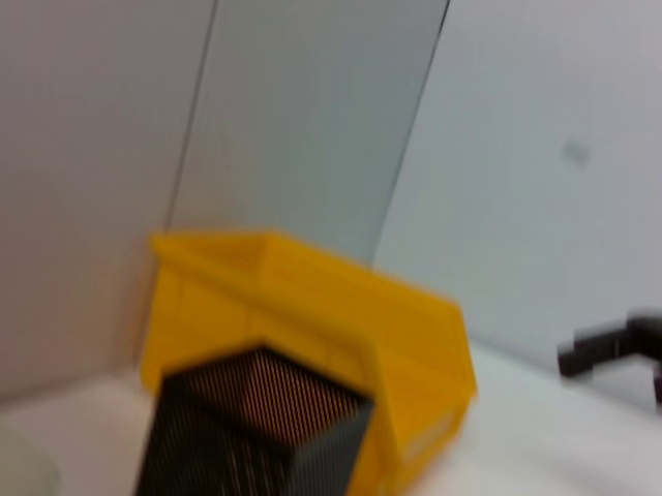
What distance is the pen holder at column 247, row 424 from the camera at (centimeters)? Maybe 25.5 cm.
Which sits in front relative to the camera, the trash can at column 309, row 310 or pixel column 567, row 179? It's the trash can at column 309, row 310.
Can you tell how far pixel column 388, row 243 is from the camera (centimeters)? Maybe 82.1 cm.
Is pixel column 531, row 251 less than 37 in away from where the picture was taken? yes
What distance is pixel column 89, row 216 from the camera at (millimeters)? Estimated at 407 mm.
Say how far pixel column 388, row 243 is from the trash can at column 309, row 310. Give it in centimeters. About 45.4 cm, straight-line.
